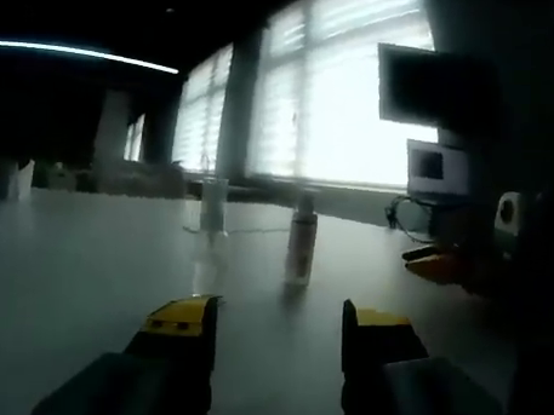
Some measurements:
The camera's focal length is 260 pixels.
Which sits further from the lens, point x=434, y=10 or point x=211, y=226?
A: point x=211, y=226
B: point x=434, y=10
=> B
Which is the more faraway one, point x=435, y=59 or point x=269, y=130?
A: point x=435, y=59
B: point x=269, y=130
=> B
Compute the norm of the vector from point x=166, y=288 to point x=434, y=10.
A: 1.808 metres
B: 2.966 metres
=> A
What distance separates point x=166, y=288 from the camera?
A: 0.413 metres
B: 0.252 metres
=> B
Measure point x=61, y=228 to point x=269, y=130, straight line.
A: 3.827 metres
B: 1.000 metres
C: 0.511 metres
D: 1.956 metres
=> D
Judging by depth only, is point x=61, y=228 nearer to the viewer than point x=403, y=104?
A: No
B: Yes
=> B
